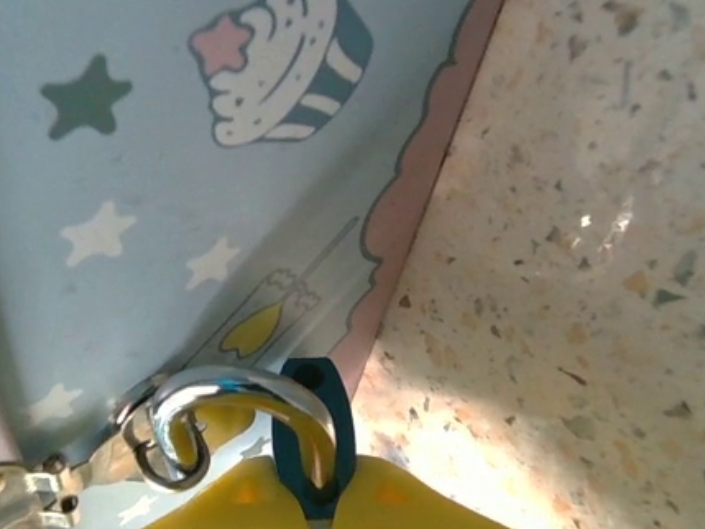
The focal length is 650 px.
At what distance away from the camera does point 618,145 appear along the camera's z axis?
0.066 metres

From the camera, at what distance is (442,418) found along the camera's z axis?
0.351 ft

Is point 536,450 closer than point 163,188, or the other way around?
point 163,188

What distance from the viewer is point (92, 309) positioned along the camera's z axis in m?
0.064

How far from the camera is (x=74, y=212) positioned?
5.4 cm

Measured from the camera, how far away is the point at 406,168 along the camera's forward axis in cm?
8.3

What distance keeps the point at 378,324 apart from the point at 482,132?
4.3cm

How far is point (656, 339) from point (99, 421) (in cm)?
6.4

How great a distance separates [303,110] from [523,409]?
5.3cm

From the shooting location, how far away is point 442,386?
10.4 centimetres

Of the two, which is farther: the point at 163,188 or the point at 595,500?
the point at 595,500

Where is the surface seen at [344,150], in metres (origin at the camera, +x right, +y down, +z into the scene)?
(-0.001, -0.013, 0.073)

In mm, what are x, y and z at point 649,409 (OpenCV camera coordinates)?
(33, 16, 74)

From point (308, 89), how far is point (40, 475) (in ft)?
0.174

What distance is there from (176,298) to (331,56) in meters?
0.031

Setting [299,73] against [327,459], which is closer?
[299,73]

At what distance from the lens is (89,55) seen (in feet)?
0.149

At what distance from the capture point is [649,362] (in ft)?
0.237

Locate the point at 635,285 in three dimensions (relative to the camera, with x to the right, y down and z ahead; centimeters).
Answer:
(3.0, 0.2, 7.0)

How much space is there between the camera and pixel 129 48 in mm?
47

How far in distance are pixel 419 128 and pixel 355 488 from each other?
1.80 inches
